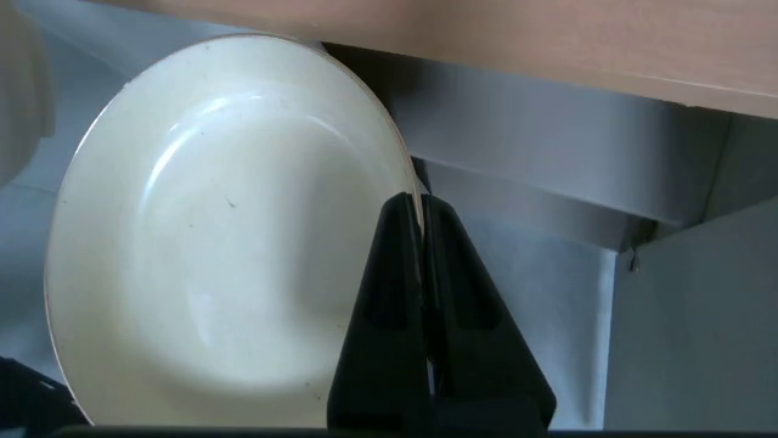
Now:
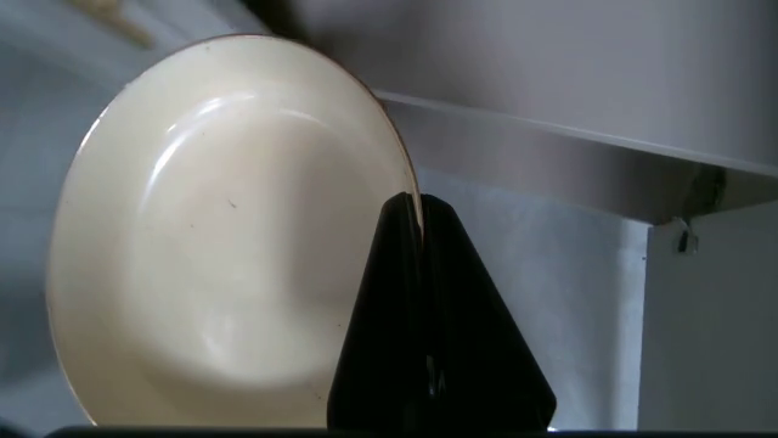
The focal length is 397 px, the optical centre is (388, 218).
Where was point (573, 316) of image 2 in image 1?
[560, 324]
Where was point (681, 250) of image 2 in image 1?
[630, 269]
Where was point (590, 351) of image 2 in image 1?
[573, 352]
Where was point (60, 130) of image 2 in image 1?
hidden
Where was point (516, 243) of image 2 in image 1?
[516, 264]
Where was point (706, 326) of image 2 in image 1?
[640, 318]
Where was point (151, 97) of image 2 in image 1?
moved
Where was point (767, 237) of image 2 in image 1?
[667, 257]
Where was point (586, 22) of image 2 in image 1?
[560, 116]
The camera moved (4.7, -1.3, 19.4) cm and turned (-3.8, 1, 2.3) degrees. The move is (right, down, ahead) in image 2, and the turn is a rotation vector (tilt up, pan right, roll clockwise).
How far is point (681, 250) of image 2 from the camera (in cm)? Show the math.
Same point in image 1: (630, 269)
Lens distortion: small
Without the rotation = (630, 269) rotated by (3.8, -1, -2.3) degrees = (621, 233)
Disparity in x = 621 − 681 = -60 px
Pixels from centre = 621 − 388 = 233 px
Depth = (focal length × move right − pixels from centre × move ahead) ÷ disparity = (397 × 4.7 − 233 × 19.4) ÷ (-60) = (1865.9 − 4520.2) ÷ (-60) = -2654.3 ÷ (-60) = 44.2 cm
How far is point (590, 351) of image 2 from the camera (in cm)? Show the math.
Same point in image 1: (573, 352)
Lens distortion: small
Without the rotation = (573, 352) rotated by (3.8, -1, -2.3) degrees = (566, 315)
Disparity in y = 315 − 351 = -36 px
Pixels from centre = 315 − 218 = 97 px
Depth = (focal length × move down − pixels from centre × move ahead) ÷ disparity = (397 × (-1.3) − 97 × 19.4) ÷ (-36) = (-516.1 − 1881.8) ÷ (-36) = -2397.9 ÷ (-36) = 66.6 cm
